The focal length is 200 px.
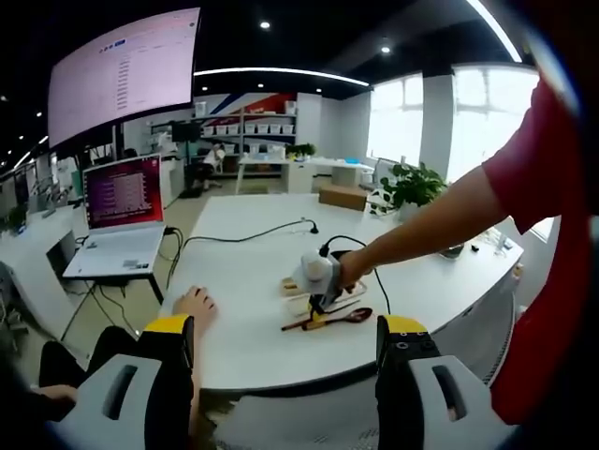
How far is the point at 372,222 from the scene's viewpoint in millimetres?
1010

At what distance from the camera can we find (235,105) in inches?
200.56

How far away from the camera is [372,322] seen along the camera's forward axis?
422mm

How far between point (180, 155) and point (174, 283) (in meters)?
4.392

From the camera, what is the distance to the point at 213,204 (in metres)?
1.118

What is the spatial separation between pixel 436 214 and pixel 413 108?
3.834m

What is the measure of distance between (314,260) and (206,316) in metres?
0.291

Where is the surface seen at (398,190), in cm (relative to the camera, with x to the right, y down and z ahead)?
(60.9, -21.3, 102.4)

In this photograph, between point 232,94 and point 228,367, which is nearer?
point 228,367

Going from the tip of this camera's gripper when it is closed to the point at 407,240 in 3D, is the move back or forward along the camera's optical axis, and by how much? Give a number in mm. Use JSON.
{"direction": "forward", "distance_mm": 135}

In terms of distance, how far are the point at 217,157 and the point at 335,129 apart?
12.162ft

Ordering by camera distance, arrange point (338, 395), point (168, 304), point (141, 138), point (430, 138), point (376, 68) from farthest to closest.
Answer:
1. point (141, 138)
2. point (376, 68)
3. point (430, 138)
4. point (168, 304)
5. point (338, 395)

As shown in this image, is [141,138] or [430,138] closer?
[430,138]

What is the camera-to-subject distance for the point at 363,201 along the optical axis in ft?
3.742

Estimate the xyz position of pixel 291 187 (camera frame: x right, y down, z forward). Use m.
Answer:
(-0.032, -0.665, 3.307)

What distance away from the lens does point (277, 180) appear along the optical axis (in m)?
4.859

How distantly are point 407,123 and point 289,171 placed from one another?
2463mm

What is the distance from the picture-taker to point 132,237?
1.580ft

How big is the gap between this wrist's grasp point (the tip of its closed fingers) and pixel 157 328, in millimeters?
84

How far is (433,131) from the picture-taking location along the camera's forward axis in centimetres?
225.2

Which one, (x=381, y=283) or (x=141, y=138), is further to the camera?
(x=141, y=138)

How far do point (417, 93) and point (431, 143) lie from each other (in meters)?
1.102

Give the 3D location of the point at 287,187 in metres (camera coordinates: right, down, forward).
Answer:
(-0.096, -0.671, 3.332)

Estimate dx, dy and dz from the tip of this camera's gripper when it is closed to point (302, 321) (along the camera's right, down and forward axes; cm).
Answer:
(2.4, 16.8, 30.4)

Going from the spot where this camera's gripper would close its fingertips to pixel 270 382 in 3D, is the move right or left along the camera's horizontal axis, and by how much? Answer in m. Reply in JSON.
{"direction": "left", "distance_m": 0.039}

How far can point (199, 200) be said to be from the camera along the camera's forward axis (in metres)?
3.647

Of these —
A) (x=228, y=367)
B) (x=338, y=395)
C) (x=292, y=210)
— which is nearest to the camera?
(x=338, y=395)
